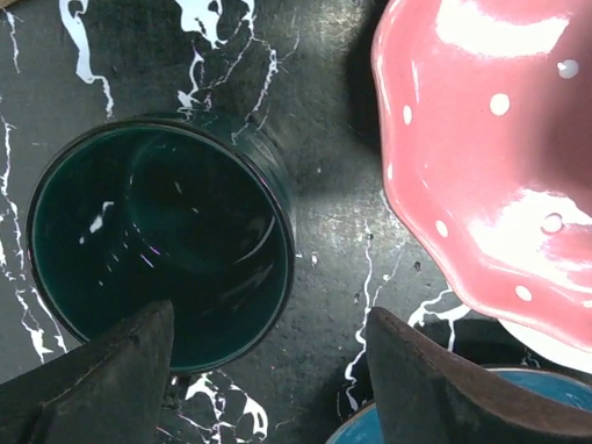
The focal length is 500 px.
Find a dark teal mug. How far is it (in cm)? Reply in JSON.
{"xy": [161, 224], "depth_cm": 24.3}
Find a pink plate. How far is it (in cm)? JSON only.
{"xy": [513, 38], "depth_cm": 16.7}
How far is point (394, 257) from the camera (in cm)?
24.6
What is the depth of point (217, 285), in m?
0.24
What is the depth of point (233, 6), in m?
0.21
